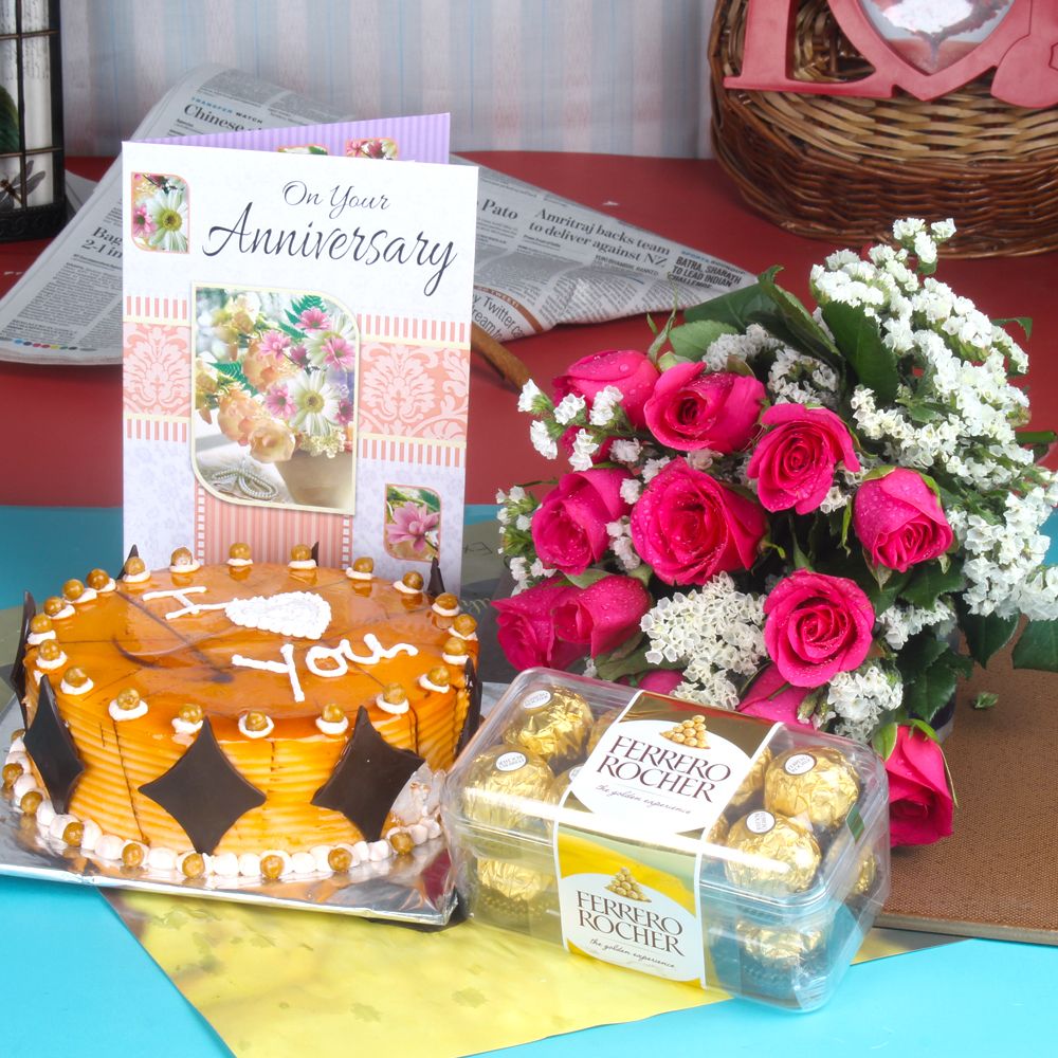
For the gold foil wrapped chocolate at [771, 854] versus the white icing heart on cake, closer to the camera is the gold foil wrapped chocolate.
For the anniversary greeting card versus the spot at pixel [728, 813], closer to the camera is the spot at pixel [728, 813].
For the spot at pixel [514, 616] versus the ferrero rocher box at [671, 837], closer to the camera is the ferrero rocher box at [671, 837].
